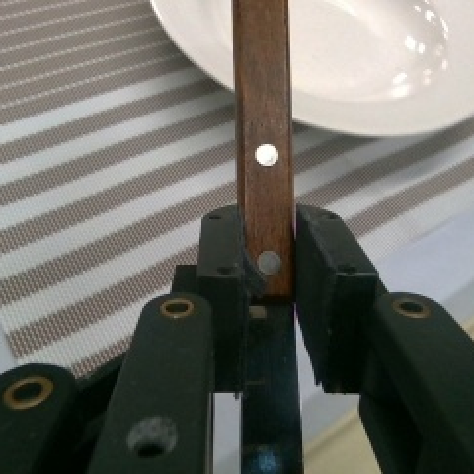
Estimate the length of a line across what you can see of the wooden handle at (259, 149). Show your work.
Physical size ~ 1.3 cm
Opposite edges: (238, 150), (292, 149)
Size in pixels = sqrt((292 - 238)**2 + (150 - 149)**2) = 54 px
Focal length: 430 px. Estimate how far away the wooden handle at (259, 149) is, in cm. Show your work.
Distance = focal length * physical size / size in pixels = 430 * 1.3 / 54 = 10.4 cm
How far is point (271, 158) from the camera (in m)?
0.101
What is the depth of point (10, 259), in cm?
18.3
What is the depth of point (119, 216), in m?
0.200
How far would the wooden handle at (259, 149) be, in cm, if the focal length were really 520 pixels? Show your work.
Distance = focal length * physical size / size in pixels = 520 * 1.3 / 54 = 12.5 cm
